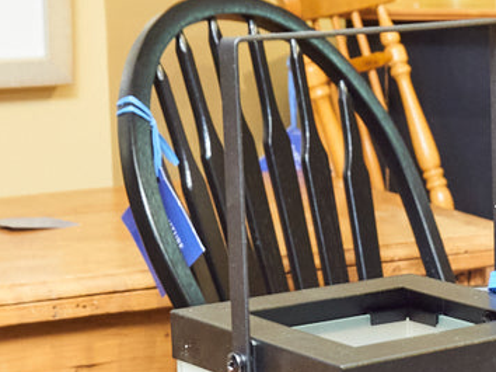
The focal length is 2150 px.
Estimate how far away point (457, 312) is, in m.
1.35
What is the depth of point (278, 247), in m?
2.22
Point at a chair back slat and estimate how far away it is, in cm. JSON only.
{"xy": [254, 207], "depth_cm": 220.6}
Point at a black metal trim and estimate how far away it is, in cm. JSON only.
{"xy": [398, 360], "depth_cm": 121.7}
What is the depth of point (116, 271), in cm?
242.5
